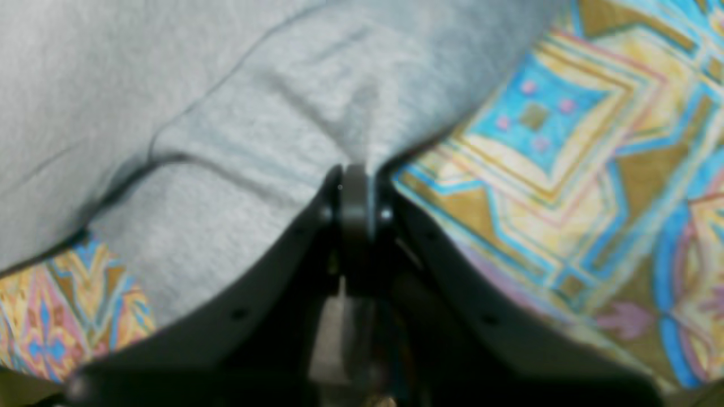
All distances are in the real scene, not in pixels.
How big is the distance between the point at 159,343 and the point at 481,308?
5.7cm

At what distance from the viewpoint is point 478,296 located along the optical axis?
0.06 m

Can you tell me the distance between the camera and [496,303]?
0.06 m

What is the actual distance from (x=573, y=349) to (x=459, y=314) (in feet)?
0.06

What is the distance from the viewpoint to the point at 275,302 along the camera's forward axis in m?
0.06

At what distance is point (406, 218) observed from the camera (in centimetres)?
8.8

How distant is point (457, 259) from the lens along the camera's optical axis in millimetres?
74

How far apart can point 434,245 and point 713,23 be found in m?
0.10

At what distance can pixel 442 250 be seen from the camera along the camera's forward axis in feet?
0.25

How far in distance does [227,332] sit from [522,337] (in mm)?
51

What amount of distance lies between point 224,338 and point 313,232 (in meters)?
0.04

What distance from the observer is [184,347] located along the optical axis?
4.9 cm

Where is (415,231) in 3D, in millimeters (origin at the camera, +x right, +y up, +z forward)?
(14, -7, 82)

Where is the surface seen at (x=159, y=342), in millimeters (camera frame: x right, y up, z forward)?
(-33, -23, 50)

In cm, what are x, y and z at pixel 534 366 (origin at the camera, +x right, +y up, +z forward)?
(2.6, -2.4, 4.6)

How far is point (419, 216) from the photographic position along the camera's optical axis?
8.8 centimetres

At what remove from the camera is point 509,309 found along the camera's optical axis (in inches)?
2.36
